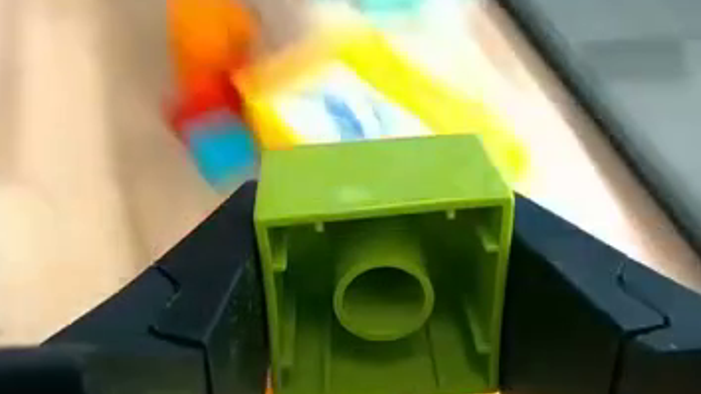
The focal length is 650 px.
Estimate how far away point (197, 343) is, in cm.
6.1
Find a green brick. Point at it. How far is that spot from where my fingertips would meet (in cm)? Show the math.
Where the fingertips would meet: pixel (384, 220), depth ≈ 10.9 cm
Green brick: pixel (385, 212), depth ≈ 8.2 cm
Ahead = object depth − fingertip depth = 8.2 − 10.9 = -2.7 cm
Right of the fingertips ≈ -0.2 cm
Down from the fingertips ≈ -0.6 cm
Straight-line distance = √(ahead² + right² + down²) = √((-2.7)² + (-0.2)² + (-0.6)²) = 2.8 cm
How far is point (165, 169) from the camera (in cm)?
39.4
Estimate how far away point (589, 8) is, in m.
2.344
